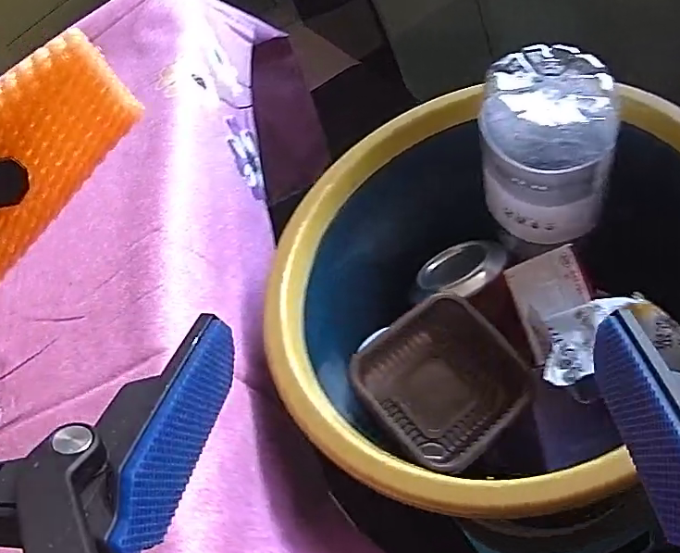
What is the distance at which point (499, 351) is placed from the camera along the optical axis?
26.2 centimetres

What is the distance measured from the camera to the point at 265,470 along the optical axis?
0.233 meters

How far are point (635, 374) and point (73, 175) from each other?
0.662ft

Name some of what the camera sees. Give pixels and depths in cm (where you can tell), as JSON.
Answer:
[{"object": "pink-clothed table", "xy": [190, 495]}, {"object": "yellow-rimmed bin", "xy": [320, 401], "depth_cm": 23.6}, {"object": "clear plastic bottle", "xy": [545, 151]}]

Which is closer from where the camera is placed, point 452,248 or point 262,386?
point 262,386

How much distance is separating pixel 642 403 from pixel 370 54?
155.5cm

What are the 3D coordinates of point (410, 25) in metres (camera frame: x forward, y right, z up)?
(0.998, 0.128, 0.472)

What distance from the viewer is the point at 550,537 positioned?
0.444 meters

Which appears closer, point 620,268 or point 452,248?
point 620,268

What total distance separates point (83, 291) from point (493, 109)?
216 mm

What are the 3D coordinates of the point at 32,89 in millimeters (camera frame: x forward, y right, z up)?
(184, -118, 64)

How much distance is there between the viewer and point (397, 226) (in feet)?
1.106

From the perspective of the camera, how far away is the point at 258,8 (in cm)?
181.4

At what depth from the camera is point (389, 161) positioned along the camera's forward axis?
317mm

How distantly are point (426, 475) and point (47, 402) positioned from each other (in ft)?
0.542

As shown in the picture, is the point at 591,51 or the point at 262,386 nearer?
the point at 262,386

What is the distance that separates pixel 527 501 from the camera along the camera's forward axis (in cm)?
17.4

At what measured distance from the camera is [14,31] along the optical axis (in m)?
1.498
